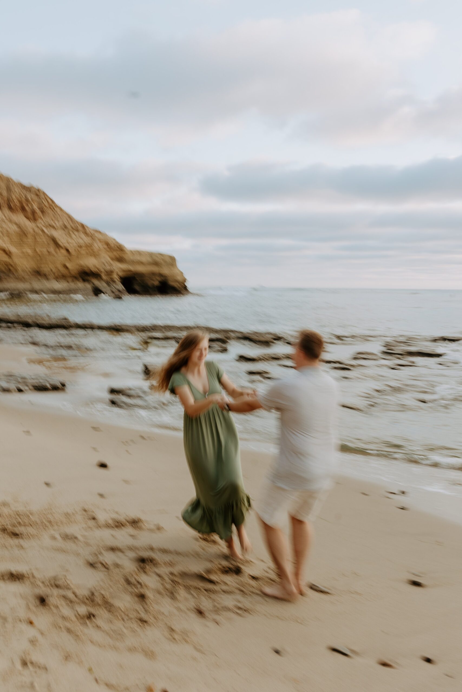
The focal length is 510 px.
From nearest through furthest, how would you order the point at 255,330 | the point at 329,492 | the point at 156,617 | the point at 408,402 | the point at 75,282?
the point at 156,617 → the point at 329,492 → the point at 408,402 → the point at 255,330 → the point at 75,282

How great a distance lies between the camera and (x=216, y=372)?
12.5 ft

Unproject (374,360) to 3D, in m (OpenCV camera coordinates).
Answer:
(4.55, 0.45, 16.28)

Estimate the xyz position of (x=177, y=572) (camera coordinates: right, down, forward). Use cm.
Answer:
(-36, 152, 345)

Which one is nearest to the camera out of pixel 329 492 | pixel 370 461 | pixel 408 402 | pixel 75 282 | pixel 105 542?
pixel 105 542

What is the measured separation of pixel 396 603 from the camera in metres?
3.37

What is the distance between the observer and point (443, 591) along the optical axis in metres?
3.56

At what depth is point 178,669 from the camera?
2.46 m

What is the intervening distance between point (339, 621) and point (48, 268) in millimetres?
52829

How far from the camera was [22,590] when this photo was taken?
9.59ft

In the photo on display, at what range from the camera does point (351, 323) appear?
32.9m

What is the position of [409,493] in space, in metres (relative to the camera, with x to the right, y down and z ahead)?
(1.93, 1.60, 5.56)

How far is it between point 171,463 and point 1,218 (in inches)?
1998

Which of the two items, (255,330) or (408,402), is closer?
(408,402)

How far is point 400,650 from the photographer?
2863mm

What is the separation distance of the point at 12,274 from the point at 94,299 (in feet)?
25.6

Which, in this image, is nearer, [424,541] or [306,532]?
[306,532]

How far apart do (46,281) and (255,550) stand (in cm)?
5089

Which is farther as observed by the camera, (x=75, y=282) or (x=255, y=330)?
(x=75, y=282)

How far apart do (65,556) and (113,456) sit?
2575 millimetres

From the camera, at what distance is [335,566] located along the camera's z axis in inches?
151

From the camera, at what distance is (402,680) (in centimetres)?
260

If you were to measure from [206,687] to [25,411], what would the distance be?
6303 millimetres
